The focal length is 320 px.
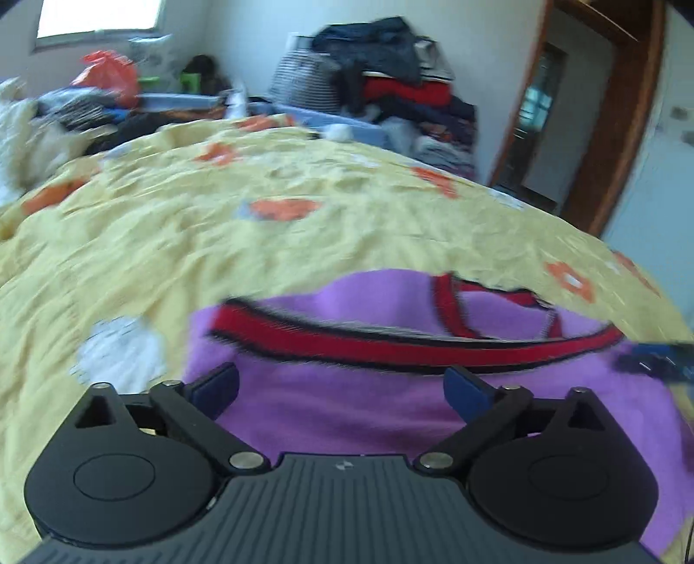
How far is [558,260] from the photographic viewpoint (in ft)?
1.517

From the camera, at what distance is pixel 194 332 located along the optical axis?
0.186 m

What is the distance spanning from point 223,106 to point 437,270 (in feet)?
2.649

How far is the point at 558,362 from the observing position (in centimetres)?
24.3

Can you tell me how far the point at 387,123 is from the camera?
1759 millimetres

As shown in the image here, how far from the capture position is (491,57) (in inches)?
66.87

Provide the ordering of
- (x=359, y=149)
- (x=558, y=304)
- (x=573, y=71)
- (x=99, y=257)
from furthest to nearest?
(x=573, y=71)
(x=359, y=149)
(x=558, y=304)
(x=99, y=257)

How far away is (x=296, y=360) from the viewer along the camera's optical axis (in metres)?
0.186

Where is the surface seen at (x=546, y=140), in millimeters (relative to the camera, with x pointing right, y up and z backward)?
(2487, 1849, -3073)

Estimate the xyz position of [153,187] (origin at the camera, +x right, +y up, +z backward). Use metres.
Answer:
(-0.227, 0.125, -0.325)

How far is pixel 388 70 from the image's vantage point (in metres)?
1.533

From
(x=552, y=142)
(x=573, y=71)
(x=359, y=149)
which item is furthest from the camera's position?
(x=552, y=142)

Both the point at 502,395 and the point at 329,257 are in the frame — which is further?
the point at 329,257

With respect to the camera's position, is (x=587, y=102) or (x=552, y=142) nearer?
(x=587, y=102)

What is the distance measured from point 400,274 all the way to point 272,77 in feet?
8.661

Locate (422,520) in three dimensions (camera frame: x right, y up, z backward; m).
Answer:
(0.014, -0.039, -0.044)

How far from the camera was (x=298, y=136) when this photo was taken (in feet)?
2.168

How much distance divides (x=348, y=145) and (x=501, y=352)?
0.582m

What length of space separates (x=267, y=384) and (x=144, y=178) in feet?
1.079

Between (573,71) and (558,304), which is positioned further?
(573,71)

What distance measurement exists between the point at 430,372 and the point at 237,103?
2.564 ft

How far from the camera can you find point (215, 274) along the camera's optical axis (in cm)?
24.6

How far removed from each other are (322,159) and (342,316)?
39.6cm
